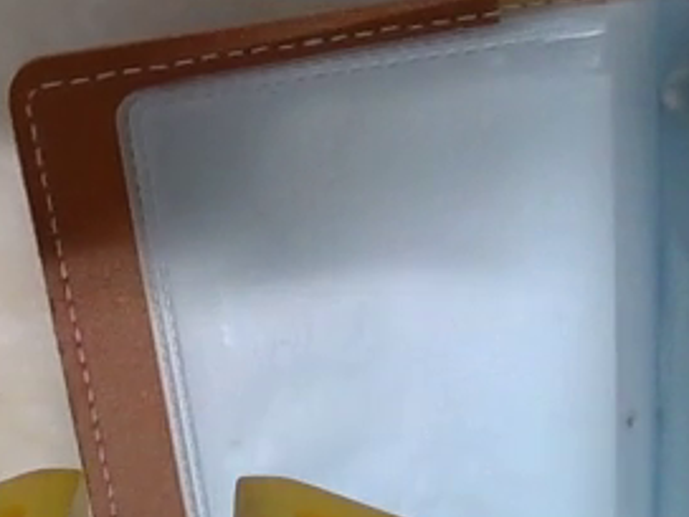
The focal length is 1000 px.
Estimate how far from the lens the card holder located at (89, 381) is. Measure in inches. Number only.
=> 5.1
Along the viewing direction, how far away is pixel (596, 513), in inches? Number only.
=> 5.7
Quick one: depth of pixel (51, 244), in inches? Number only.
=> 4.8
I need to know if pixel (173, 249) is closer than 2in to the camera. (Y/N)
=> N.
